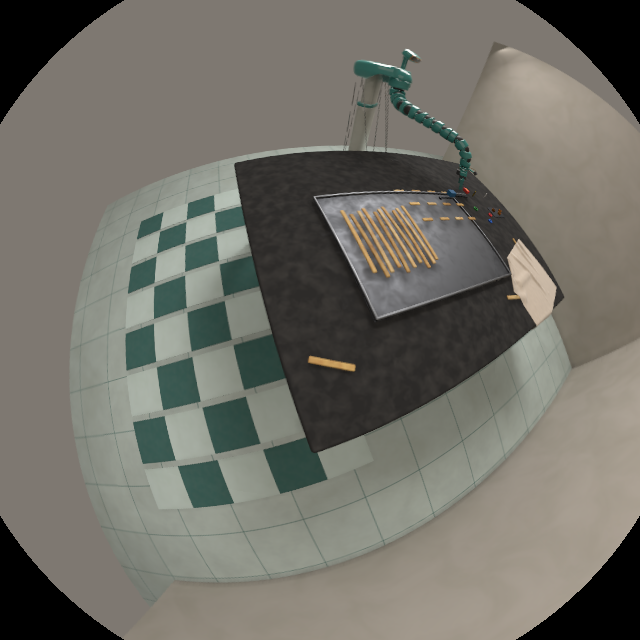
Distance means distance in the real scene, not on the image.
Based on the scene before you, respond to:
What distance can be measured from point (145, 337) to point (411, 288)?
1728mm

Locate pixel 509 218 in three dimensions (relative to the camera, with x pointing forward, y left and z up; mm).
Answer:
(1207, -1490, 798)

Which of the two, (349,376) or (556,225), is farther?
(556,225)

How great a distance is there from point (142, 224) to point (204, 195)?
76.6cm

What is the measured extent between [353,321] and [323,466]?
0.96m

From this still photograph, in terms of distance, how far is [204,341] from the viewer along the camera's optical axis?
136.7 cm

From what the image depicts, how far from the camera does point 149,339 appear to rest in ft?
4.32

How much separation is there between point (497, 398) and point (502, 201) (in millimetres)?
2650

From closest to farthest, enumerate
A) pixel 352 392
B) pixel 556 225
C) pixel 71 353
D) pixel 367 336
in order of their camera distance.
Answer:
pixel 352 392 < pixel 367 336 < pixel 71 353 < pixel 556 225

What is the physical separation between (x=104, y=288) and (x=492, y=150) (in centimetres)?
491.9

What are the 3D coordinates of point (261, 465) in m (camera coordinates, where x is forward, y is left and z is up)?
(1.105, 0.343, -0.852)

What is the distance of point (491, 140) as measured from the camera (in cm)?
176.8

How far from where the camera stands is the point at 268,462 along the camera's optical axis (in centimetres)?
111.7

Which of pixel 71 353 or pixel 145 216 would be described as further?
pixel 145 216

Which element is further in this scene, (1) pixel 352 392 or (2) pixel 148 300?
(2) pixel 148 300

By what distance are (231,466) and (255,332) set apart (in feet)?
2.86

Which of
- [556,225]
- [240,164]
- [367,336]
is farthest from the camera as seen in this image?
[556,225]

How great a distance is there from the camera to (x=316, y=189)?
0.98 meters

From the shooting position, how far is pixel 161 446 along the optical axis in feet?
3.44

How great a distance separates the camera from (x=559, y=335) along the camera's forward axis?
1755mm

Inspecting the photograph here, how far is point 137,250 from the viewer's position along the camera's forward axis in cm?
161.6

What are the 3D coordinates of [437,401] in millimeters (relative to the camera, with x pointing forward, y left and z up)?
(1355, -816, -566)

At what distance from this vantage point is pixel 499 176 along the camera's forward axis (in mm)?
1972
